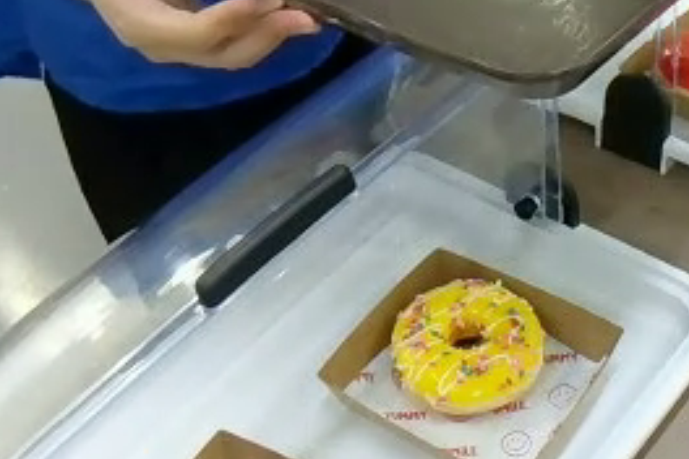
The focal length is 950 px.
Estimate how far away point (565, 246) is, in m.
0.638
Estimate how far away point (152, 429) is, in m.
0.574
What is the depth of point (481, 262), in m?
0.644
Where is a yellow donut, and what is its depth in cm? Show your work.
Pixel: (468, 342)
Endpoints: (392, 346), (544, 346)
Span in the image = 544 − 392 = 152 px
Physical span ≈ 9.2 cm
Distance from the camera = focal length × physical span ÷ span in the image = 950 × 9.2 ÷ 152 = 57.5 cm
